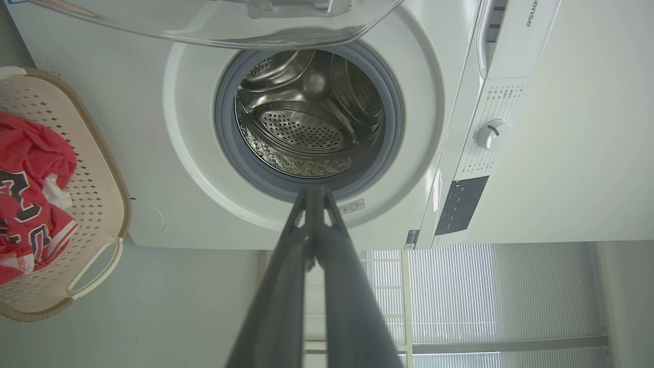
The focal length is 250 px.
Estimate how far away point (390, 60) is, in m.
0.397
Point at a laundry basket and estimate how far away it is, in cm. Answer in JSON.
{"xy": [98, 207], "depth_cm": 45.2}
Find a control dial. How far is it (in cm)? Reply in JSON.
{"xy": [493, 136], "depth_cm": 43.7}
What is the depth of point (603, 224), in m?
0.624
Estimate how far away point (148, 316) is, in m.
0.711
